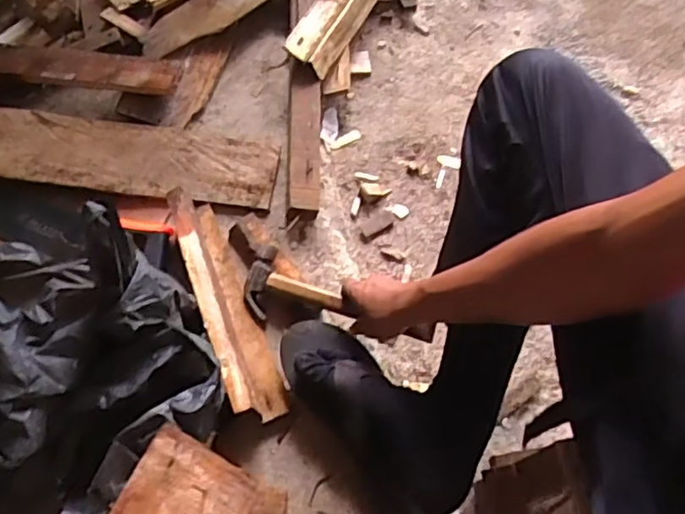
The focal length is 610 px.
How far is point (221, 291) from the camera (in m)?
0.74
